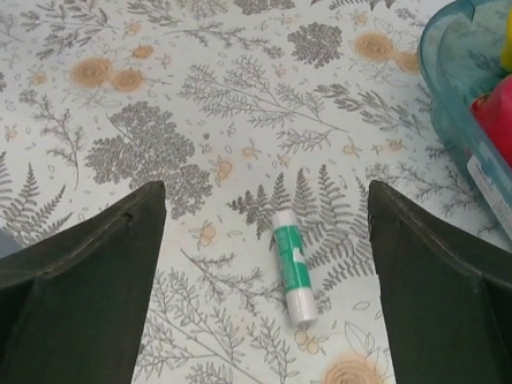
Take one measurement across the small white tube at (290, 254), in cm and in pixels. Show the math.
Real size ≈ 8.5 cm
Opposite edges: (282, 211), (305, 328)
Size in the image = sqrt((305 - 282)^2 + (328 - 211)^2) = 119 px
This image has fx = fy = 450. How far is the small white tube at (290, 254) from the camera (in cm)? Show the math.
Depth = focal length * real size / size in the image = 450 * 8.5 / 119 = 32.1 cm
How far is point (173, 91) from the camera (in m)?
0.44
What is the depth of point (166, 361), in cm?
31.2
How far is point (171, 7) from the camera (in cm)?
50.4
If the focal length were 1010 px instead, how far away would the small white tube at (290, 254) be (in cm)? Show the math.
Depth = focal length * real size / size in the image = 1010 * 8.5 / 119 = 72.1 cm
